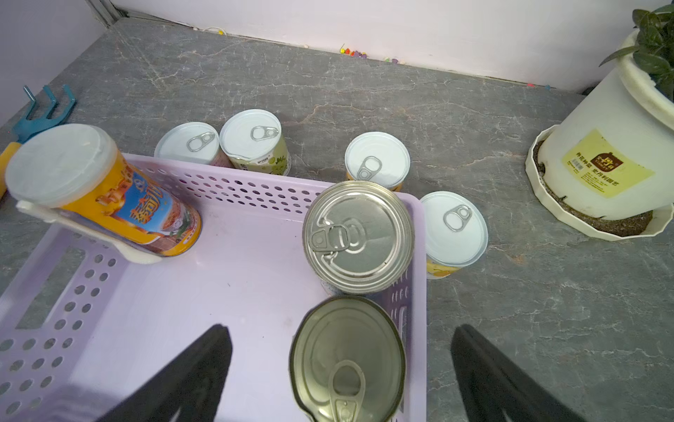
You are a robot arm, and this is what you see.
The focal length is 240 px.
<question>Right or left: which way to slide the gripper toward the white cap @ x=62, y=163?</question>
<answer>left</answer>
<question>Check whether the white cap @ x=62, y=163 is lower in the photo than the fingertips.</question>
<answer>no</answer>
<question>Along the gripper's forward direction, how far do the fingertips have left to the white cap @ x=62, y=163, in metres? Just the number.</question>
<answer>0.098</answer>
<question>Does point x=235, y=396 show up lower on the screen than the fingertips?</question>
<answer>yes</answer>
